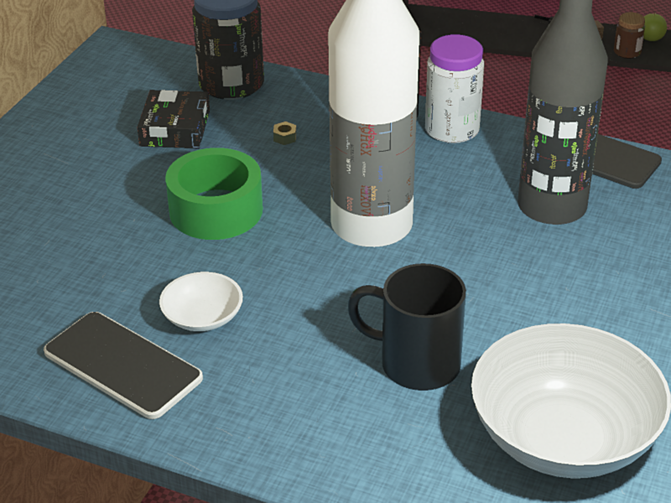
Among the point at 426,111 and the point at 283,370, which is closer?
the point at 283,370

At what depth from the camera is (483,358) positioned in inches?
47.45

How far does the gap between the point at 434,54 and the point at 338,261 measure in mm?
274

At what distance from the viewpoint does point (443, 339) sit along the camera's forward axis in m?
1.220

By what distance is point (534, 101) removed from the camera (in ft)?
4.499

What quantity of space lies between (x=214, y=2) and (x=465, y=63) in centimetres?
30.6

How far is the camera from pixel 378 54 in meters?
1.273

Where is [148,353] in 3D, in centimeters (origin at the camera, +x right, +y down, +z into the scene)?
(-17.9, 9.7, 128.7)

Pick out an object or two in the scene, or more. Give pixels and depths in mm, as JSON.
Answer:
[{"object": "phone", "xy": [123, 365], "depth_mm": 1275}, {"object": "box", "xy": [174, 119], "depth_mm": 1559}]

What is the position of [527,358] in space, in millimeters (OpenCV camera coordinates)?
(177, 98, 1242)

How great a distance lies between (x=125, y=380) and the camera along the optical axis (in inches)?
49.57

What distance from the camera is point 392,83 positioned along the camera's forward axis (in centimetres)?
129.7

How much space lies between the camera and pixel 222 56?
1596 millimetres

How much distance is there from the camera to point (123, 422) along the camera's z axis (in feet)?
4.032

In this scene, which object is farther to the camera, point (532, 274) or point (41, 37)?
point (41, 37)

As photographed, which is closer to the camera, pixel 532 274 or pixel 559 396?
pixel 559 396

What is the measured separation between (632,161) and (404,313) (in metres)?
0.448

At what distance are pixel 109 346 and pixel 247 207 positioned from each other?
226 millimetres
